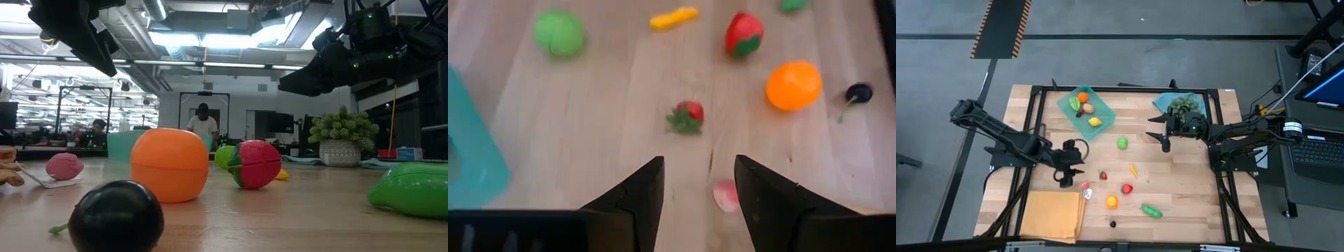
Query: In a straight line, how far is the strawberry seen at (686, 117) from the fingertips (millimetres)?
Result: ~118 mm
